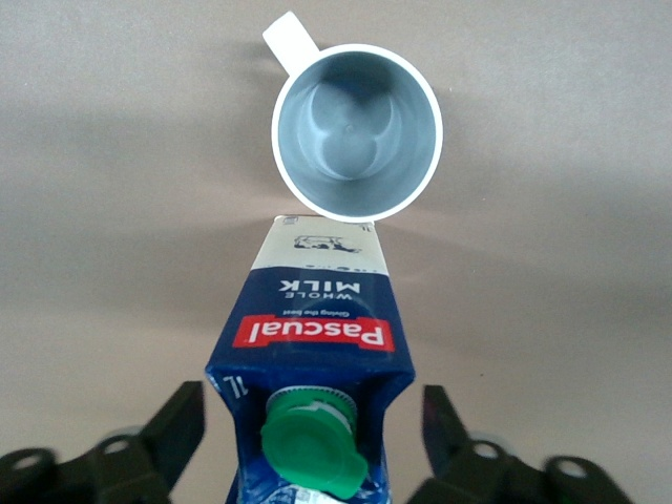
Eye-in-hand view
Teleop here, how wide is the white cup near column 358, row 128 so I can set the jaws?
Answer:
77mm.
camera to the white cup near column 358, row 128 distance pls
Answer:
280mm.
